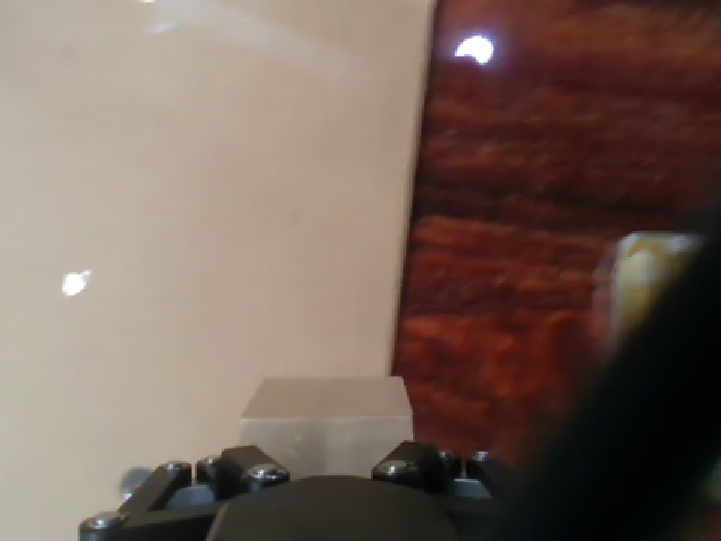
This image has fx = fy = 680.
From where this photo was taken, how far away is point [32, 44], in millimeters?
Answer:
401mm, roughly.
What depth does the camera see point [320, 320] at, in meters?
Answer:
Roughly 0.391m.
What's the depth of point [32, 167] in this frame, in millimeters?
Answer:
That's 398mm.
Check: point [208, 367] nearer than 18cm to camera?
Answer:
nope
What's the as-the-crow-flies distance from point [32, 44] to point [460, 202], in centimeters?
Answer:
Around 27.2cm, point to point.
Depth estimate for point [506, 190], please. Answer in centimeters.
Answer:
It's roughly 39.7cm from the lens.
